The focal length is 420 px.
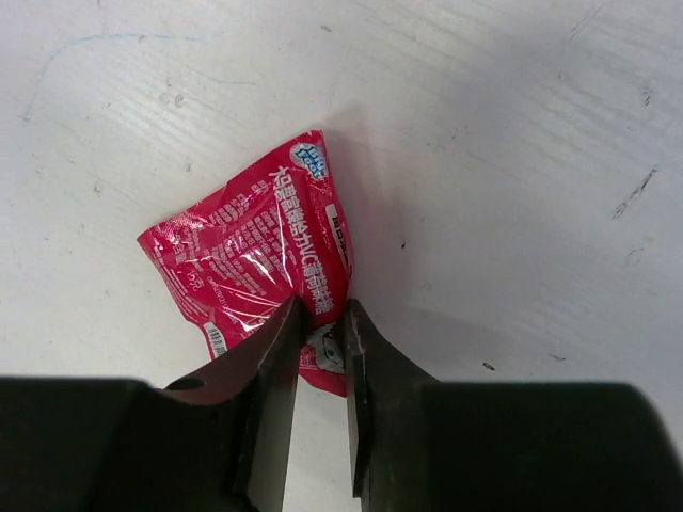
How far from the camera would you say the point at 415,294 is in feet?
0.469

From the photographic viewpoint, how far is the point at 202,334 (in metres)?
0.181

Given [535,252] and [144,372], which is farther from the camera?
[144,372]

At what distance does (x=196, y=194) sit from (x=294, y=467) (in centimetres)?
13.2

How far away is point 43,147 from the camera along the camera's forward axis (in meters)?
0.170

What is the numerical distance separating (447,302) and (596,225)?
49mm

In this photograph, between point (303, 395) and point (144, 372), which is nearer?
point (303, 395)

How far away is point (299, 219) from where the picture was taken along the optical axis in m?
0.134

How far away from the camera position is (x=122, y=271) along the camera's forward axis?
0.182 metres

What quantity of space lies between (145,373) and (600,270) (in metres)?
0.197

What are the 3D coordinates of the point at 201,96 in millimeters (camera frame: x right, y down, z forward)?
(-47, -56, 140)

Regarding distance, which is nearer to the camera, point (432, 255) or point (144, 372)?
point (432, 255)

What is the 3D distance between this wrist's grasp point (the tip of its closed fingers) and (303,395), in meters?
0.049

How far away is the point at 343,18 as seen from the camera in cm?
11.8

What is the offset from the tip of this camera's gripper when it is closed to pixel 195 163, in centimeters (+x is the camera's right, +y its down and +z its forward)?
(-4.6, -5.2, 0.1)

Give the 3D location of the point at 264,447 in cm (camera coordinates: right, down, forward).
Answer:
(-1.4, 3.2, 7.3)

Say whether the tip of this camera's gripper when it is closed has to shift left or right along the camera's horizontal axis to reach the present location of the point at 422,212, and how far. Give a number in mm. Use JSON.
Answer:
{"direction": "right", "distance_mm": 32}

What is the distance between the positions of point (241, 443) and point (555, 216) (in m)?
0.105

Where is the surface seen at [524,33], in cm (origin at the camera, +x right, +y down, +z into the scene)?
(4.7, -5.9, 10.6)

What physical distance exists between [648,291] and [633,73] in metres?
0.060

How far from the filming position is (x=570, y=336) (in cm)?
13.2

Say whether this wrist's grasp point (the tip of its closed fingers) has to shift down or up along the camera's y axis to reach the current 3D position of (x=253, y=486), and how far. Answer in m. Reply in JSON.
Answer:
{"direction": "down", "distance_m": 0.022}

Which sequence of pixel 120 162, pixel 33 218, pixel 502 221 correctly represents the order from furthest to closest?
pixel 33 218 > pixel 120 162 > pixel 502 221

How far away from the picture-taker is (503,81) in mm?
112

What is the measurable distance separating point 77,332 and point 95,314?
20 millimetres

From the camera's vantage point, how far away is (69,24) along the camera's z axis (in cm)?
14.5

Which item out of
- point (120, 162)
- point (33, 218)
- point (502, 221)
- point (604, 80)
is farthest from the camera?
point (33, 218)
